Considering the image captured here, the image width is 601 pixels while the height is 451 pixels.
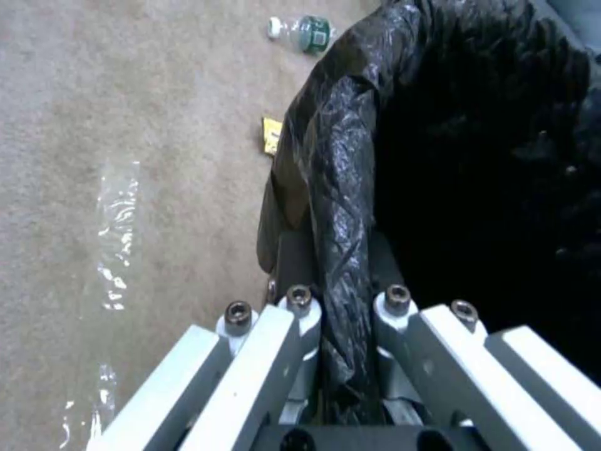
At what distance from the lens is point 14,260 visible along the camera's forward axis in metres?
0.325

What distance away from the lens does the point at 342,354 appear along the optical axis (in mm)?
85

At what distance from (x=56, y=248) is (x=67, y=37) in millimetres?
270

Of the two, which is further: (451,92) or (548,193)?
(548,193)

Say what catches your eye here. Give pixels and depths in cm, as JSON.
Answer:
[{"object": "crinkled black plastic bag", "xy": [338, 207], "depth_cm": 9.8}]

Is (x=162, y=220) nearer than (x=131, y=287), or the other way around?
(x=131, y=287)

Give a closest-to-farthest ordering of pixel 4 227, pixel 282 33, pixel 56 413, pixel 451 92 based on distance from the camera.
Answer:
pixel 451 92 → pixel 56 413 → pixel 4 227 → pixel 282 33

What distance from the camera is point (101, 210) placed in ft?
1.277

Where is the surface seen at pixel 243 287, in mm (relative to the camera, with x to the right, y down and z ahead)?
(-85, 70, 449)

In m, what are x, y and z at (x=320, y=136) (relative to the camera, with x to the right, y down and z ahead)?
(0.006, -0.023, 0.109)

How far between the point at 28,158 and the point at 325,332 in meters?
0.450

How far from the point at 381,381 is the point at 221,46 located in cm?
65.7

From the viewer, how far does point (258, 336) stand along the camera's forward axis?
74mm

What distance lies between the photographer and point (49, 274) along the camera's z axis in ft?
1.101

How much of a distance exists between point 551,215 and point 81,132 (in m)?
0.519

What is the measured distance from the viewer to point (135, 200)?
41.7cm

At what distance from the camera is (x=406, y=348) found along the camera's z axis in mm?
79

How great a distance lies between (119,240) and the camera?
1.268 feet
